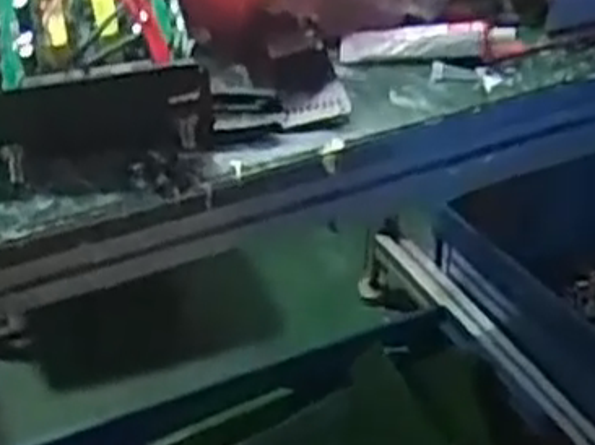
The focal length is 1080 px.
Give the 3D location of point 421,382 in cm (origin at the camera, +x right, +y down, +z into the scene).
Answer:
(13.3, 17.2, 117.5)

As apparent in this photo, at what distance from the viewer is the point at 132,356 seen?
4.944ft

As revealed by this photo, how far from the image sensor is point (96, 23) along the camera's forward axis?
0.654 meters

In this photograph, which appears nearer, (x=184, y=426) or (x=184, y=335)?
(x=184, y=426)

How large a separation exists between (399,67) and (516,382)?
0.574m

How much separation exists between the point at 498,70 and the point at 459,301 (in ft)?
2.695

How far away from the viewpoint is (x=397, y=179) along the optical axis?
0.729 metres

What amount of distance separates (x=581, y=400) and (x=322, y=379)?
317mm

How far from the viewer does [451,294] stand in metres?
1.557

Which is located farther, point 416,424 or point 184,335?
point 184,335

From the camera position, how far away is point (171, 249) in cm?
66.0

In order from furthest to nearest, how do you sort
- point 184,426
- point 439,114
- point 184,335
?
1. point 184,335
2. point 184,426
3. point 439,114

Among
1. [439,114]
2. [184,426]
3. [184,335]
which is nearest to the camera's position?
[439,114]

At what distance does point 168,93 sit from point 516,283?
84.1 cm

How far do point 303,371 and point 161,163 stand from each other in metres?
0.570

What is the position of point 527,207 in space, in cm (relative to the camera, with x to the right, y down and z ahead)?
(32.7, -2.2, 155.2)

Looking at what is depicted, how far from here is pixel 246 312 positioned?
5.089 ft

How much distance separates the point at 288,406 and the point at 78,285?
53.8 centimetres

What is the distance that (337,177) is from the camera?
27.26 inches

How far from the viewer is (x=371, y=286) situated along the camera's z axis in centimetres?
162.1

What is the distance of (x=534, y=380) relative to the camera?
125.5 cm

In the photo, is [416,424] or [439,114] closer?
[439,114]

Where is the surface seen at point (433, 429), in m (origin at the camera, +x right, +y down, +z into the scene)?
(0.144, 0.220, 1.165)
